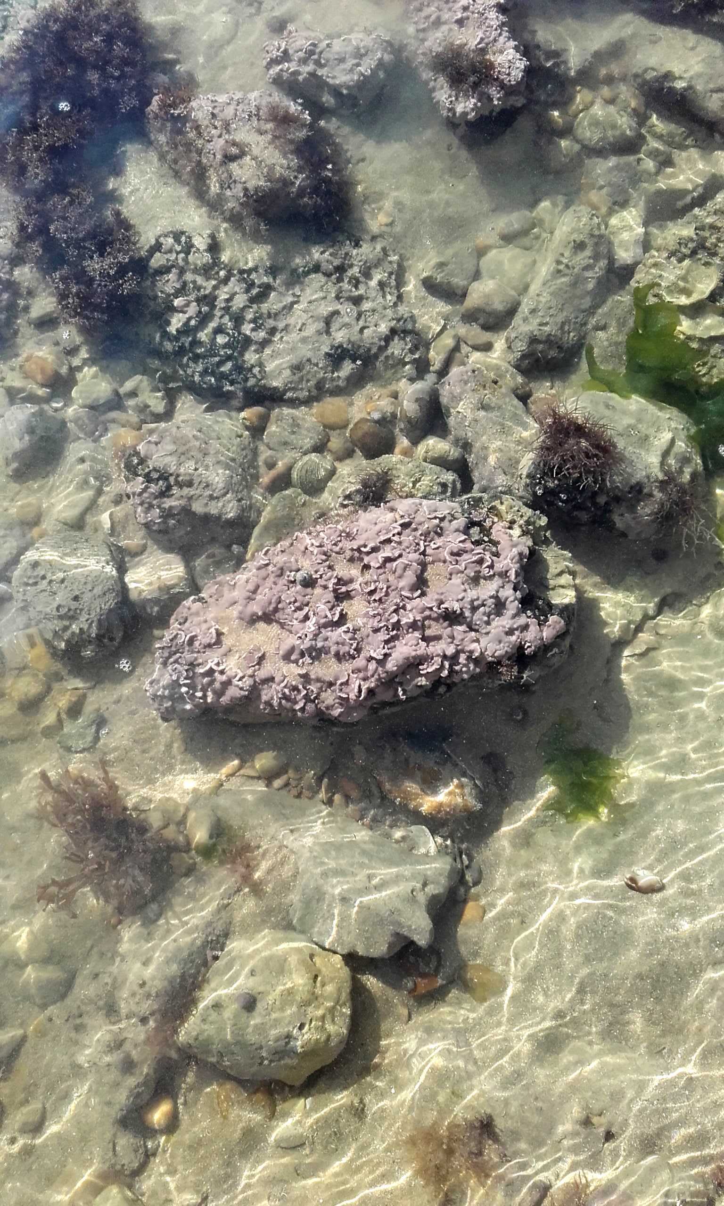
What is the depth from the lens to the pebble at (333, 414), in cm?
124.0
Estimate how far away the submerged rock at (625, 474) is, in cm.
106.3
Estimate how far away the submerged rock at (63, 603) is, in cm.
111.5
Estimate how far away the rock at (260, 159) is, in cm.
135.7
